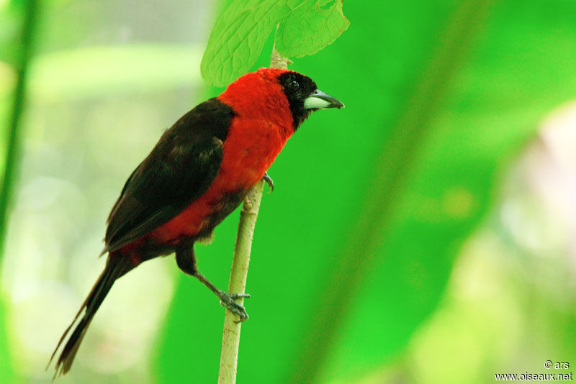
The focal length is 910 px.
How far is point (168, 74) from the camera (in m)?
0.55
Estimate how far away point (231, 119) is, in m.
0.42
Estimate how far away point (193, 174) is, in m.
0.41
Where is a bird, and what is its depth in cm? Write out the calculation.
Pixel: (198, 182)
Edge pixels: (47, 367), (295, 72)
Span in the image = √((295 - 47)² + (367 - 72)²) = 385 px
Physical span ≈ 17.5 cm
Depth = focal length × physical span / span in the image = 910 × 17.5 / 385 = 41.4 cm
